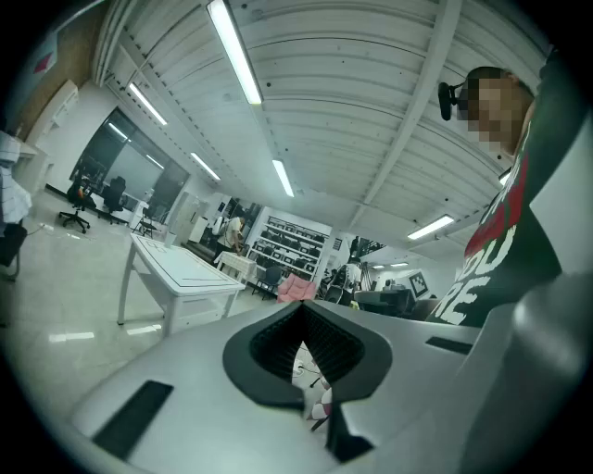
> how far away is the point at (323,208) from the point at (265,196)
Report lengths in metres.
~2.222 metres
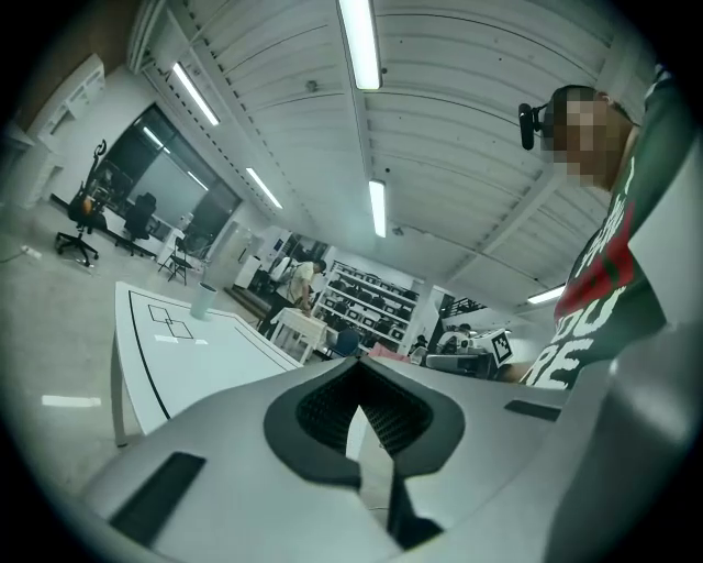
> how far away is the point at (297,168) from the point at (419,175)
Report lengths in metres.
~2.182 metres
